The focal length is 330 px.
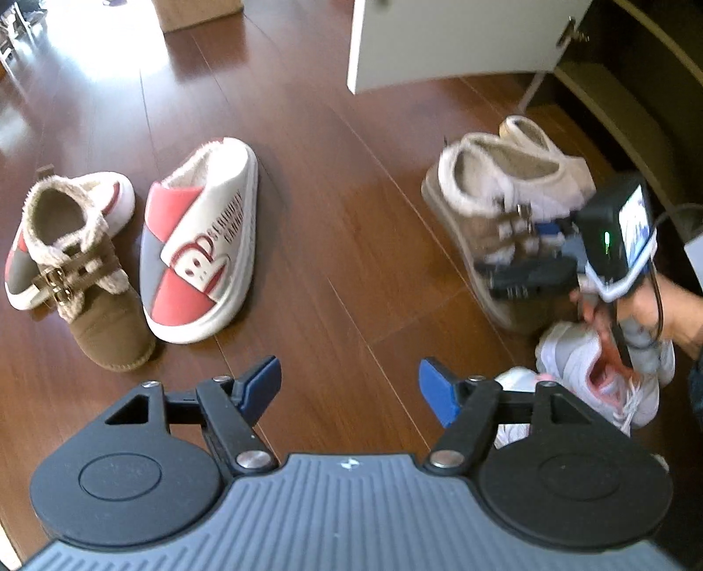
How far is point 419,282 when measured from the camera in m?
0.375

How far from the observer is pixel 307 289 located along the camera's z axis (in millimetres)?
360

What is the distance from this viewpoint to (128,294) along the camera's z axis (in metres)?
0.284

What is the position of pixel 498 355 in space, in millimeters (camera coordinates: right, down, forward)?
(168, 78, 355)

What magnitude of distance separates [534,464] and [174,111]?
0.621 meters

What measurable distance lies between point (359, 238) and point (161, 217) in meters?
0.223

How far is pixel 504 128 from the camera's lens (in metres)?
0.451

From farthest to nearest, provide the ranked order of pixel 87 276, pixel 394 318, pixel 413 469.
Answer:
pixel 394 318 → pixel 87 276 → pixel 413 469

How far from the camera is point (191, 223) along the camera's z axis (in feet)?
0.943

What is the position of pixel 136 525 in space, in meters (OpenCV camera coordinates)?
(-0.037, 0.040, 0.035)

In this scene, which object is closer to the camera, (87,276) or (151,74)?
(87,276)

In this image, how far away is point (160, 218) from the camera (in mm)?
276

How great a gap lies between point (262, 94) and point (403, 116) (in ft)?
0.769

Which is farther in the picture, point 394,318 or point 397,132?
point 397,132

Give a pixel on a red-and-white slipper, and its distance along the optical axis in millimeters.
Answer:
[200,246], 293 millimeters

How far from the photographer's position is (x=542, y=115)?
51.8 centimetres

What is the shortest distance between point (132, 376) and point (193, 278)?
0.496ft

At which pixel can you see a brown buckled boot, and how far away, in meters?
[84,281], 0.234 meters

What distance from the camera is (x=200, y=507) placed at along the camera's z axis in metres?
0.044
